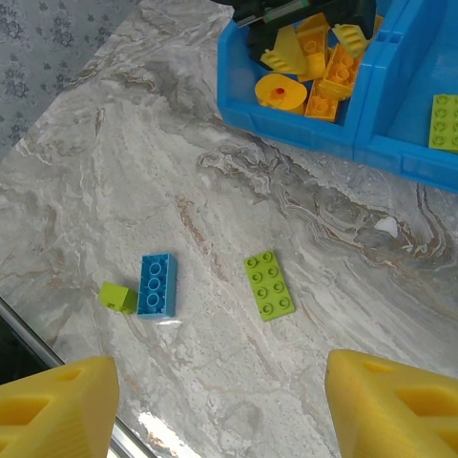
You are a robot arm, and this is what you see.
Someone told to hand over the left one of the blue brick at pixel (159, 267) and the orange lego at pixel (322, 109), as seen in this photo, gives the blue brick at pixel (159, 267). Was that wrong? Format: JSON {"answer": "no"}
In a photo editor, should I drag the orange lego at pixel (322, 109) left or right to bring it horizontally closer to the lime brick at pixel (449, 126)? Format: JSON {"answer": "right"}
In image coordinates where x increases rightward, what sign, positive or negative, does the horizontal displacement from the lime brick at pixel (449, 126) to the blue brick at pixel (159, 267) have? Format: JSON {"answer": "negative"}
